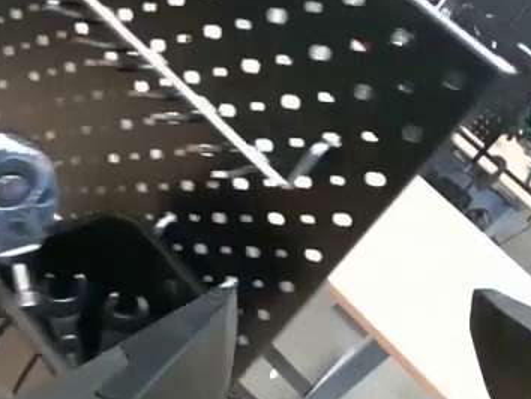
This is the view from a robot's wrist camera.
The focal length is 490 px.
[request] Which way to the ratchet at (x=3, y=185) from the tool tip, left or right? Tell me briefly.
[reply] Confirmed: left.
